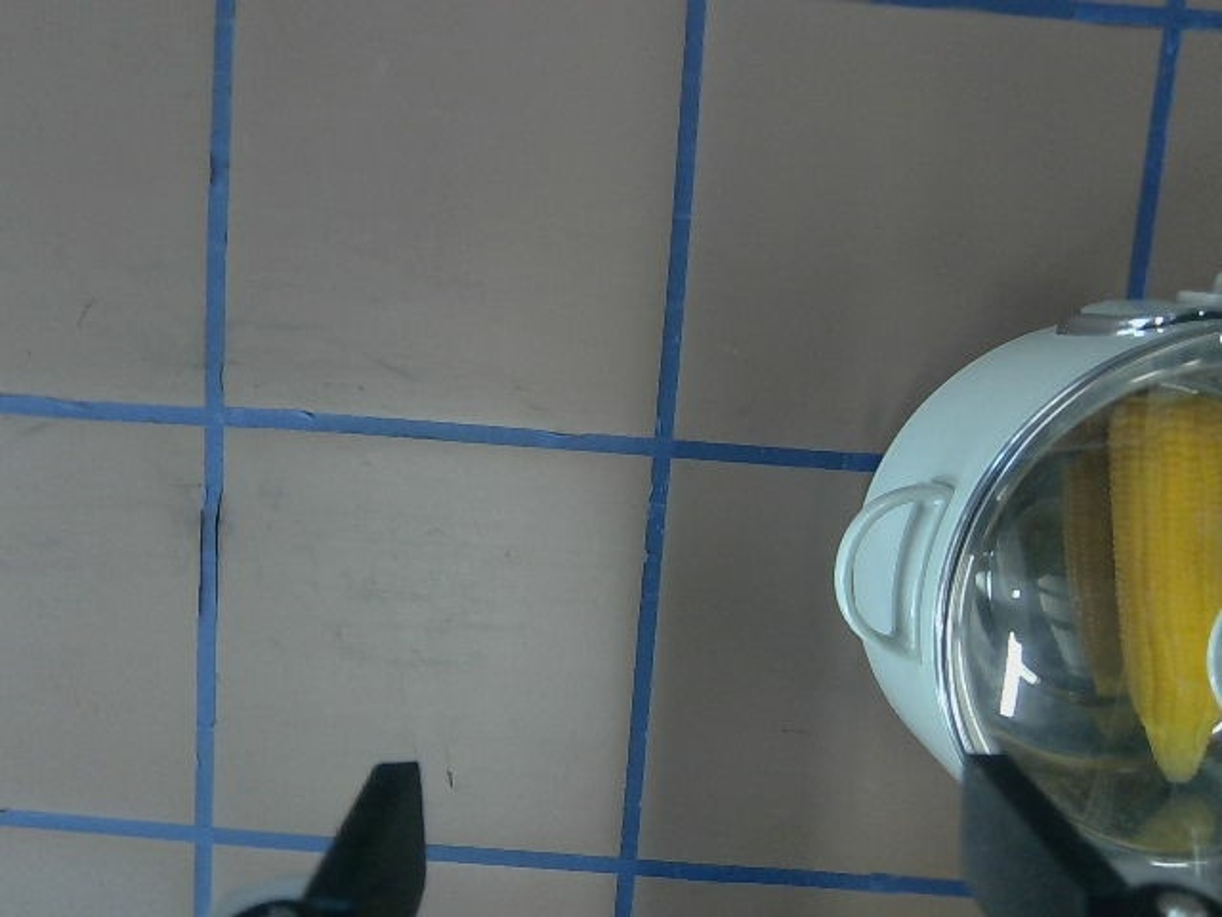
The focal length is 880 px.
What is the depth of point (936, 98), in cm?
45.3
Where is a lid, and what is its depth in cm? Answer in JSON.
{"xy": [1083, 574], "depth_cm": 43.8}
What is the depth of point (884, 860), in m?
0.496
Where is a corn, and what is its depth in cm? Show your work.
Position in the image: (1165, 438)
Edge pixels: (1165, 392), (1165, 776)
Size in the image = 776 − 392 = 384 px
Actual size ≈ 18.2 cm
Distance = focal length × actual size / size in the image = 880 × 18.2 / 384 = 41.7 cm
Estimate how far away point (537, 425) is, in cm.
47.2
